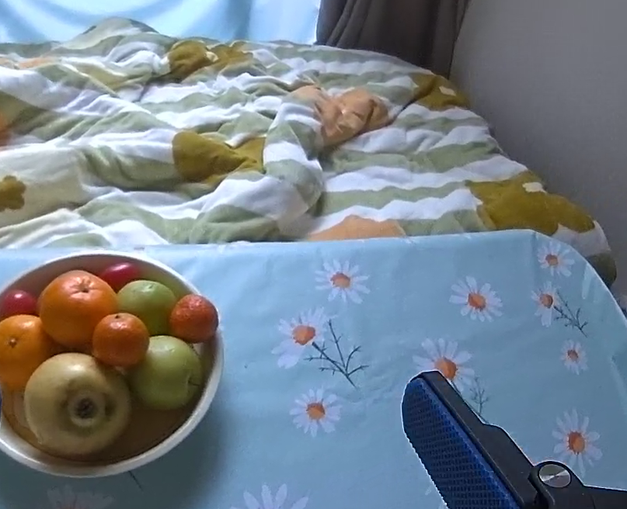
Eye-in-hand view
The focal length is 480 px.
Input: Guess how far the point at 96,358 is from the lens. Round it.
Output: 28 cm.
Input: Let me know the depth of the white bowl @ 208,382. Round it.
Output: 32 cm.
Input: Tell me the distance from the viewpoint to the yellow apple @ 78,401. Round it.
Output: 25 cm.
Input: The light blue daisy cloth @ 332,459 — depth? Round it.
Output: 33 cm.
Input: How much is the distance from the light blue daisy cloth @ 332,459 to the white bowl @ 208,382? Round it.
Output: 11 cm.
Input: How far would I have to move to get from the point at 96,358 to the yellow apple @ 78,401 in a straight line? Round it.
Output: 3 cm.
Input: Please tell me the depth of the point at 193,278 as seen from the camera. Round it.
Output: 43 cm.
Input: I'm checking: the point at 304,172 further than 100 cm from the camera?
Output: No.
